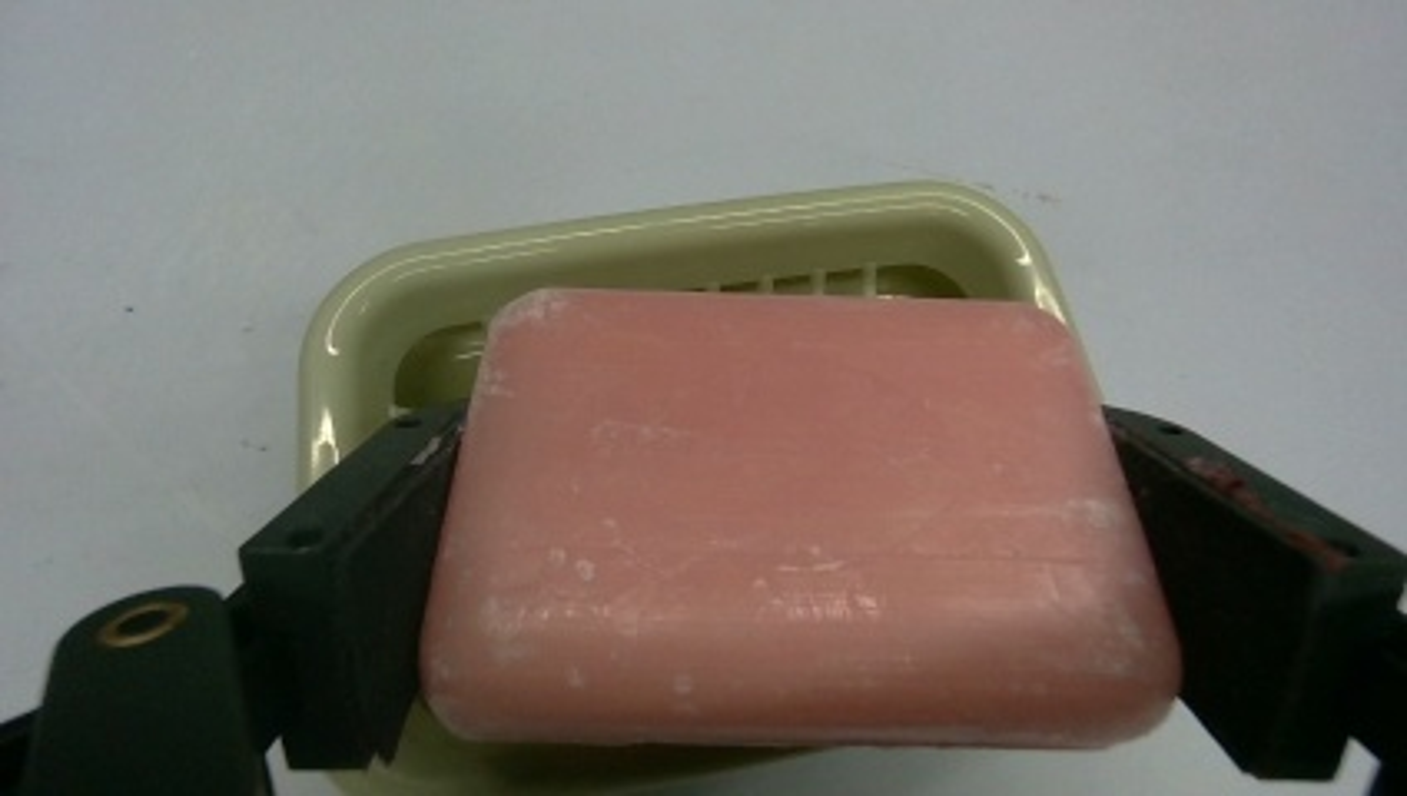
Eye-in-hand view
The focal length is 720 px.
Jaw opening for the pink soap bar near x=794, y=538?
Best guess: 4.8 centimetres.

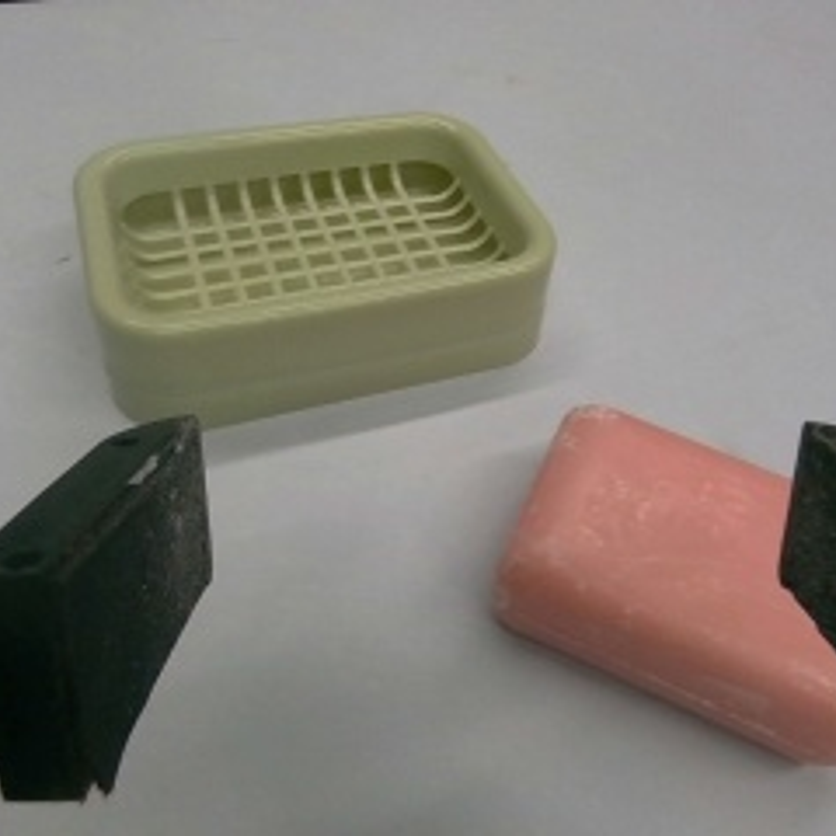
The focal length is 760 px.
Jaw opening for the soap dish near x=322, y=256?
Best guess: 11.8 centimetres.

